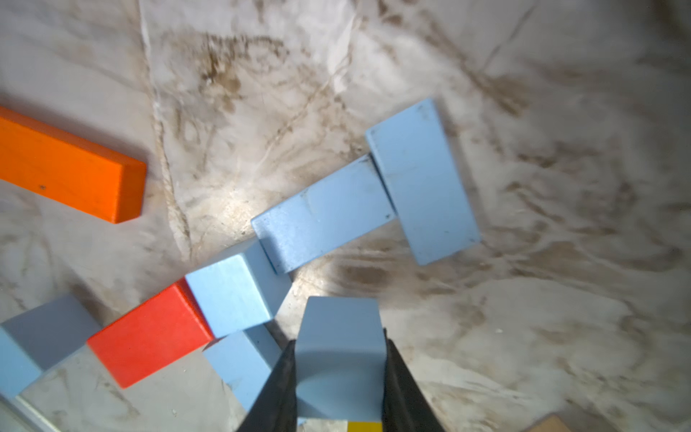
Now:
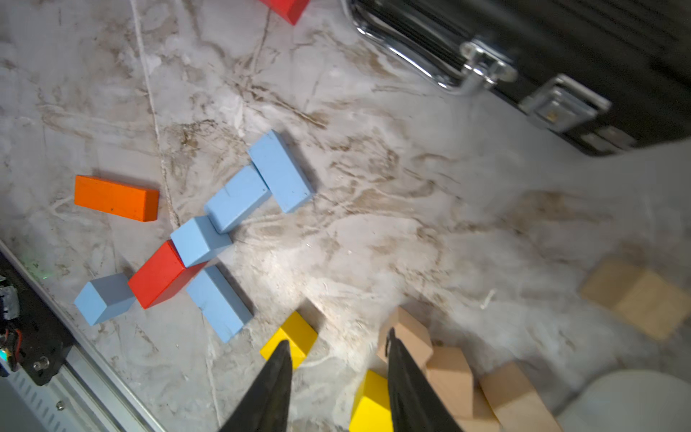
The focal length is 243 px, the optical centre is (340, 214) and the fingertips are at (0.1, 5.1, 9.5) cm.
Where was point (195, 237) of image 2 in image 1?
[243, 289]
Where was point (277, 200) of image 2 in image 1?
[411, 239]
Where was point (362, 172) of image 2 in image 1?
[562, 210]
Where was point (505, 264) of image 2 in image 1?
out of view
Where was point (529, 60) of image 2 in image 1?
out of view
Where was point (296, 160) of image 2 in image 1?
[459, 170]
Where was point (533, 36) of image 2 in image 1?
out of view
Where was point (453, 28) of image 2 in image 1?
out of view
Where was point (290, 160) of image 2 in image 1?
[455, 171]
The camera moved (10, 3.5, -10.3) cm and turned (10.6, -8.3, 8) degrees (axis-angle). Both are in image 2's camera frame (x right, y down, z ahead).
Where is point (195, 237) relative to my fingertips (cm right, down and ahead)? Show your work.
Same point in image 1: (243, 289)
Lens distortion: small
With the camera's turn undone = (243, 289) rotated by (-10.6, 8.3, -8) degrees = (290, 348)
Shift in y = 348 - 237 = 111 px
Pixels from centre = 348 - 214 = 134 px
Depth = (focal length * move down - pixels from centre * move ahead) / shift = (243 * 3.5 - 134 * (-10.3)) / 111 = (850.5 - (-1380.2)) / 111 = 2230.7 / 111 = 20.1 cm
Right of the camera = (x - centre x) * depth / focal length = (195 - 340) * 20.1 / 243 = -12.0 cm
Down from the camera = (y - centre y) * depth / focal length = (237 - 214) * 20.1 / 243 = 1.9 cm
Offset = (right, down, depth) - fingertips = (-12.0, 1.9, 20.1) - (0.1, 5.1, 9.5) = (-12.1, -3.2, 10.6) cm
Between the fingers? no
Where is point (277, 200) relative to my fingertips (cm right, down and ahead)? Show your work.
Same point in image 1: (411, 239)
Lens distortion: small
With the camera's turn undone = (411, 239) rotated by (-10.6, 8.3, -8) degrees = (461, 275)
Shift in x = 461 - 277 = 184 px
Pixels from centre = 461 - 340 = 121 px
Depth = (focal length * move right - pixels from centre * move ahead) / shift = (243 * 10 - 121 * (-10.3)) / 184 = (2430 - (-1246.3)) / 184 = 3676.3 / 184 = 20.0 cm
Right of the camera = (x - centre x) * depth / focal length = (277 - 340) * 20.0 / 243 = -5.2 cm
Down from the camera = (y - centre y) * depth / focal length = (200 - 214) * 20.0 / 243 = -1.2 cm
Offset = (right, down, depth) - fingertips = (-5.2, -1.2, 20.0) - (0.1, 5.1, 9.5) = (-5.3, -6.3, 10.5) cm
Between the fingers? no
